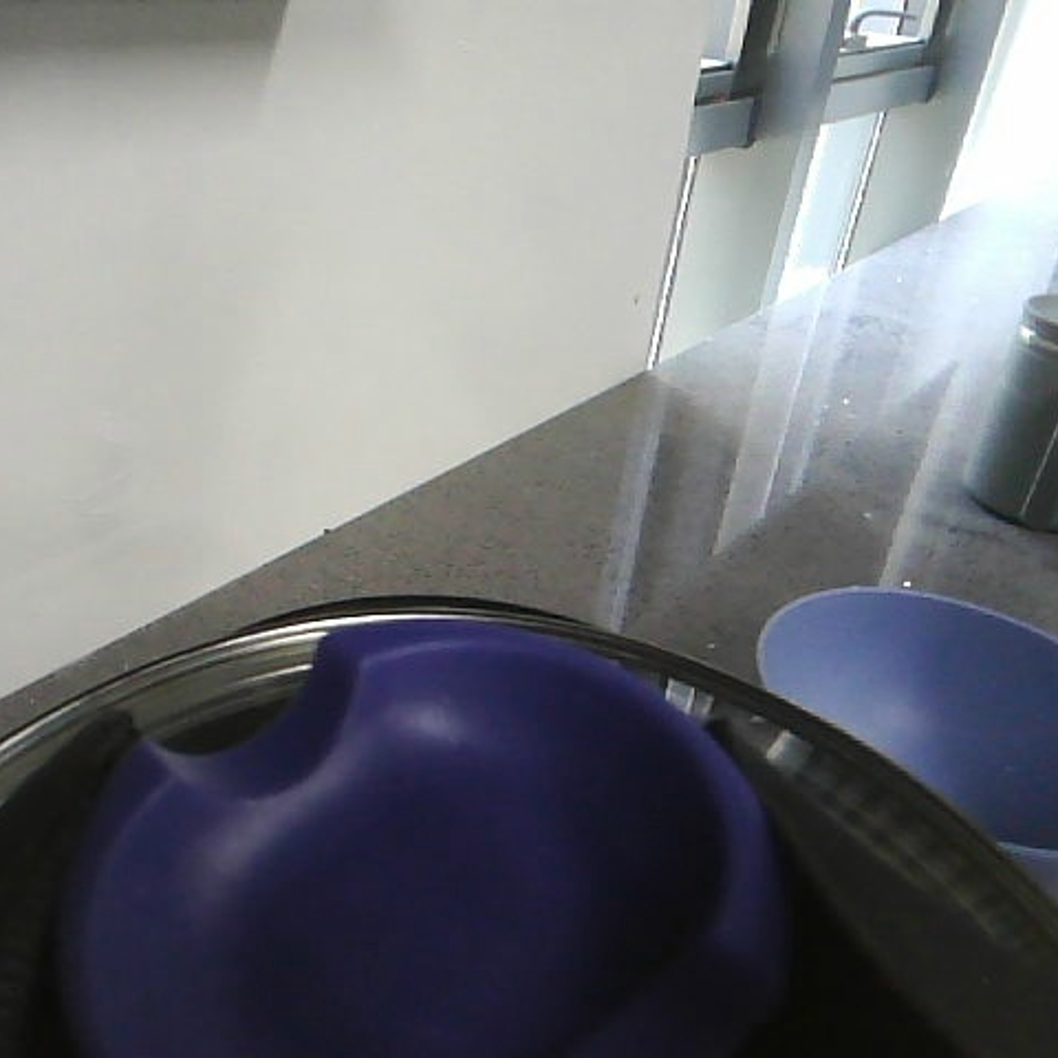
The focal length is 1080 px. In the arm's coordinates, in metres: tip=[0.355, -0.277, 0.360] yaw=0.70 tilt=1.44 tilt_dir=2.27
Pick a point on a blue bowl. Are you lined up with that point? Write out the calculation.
Blue bowl: pixel (975, 699)
Spot straight below the gripper: (412, 793)
Gap right in the image ≈ 0.260 m
Gap up in the image ≈ 0.291 m
Image right, in the arm's axes = (cos(yaw), sin(yaw)) = (cos(0.70), sin(0.70)) = (0.765, 0.644)
Image up, in the arm's axes = (-sin(yaw), cos(yaw)) = (-0.644, 0.765)
Move = gap right × image right + gap up × image up = 0.260 × (0.765, 0.644) + 0.291 × (-0.644, 0.765) = (0.011, 0.390) m
New position = tip + move = (0.355, -0.277) + (0.011, 0.390) = (0.366, 0.113) m
Length of the move = √(0.011² + 0.390²) = 0.390 m
Lined up (within 0.02 m)? 0.390 ≥ 0.02, so no
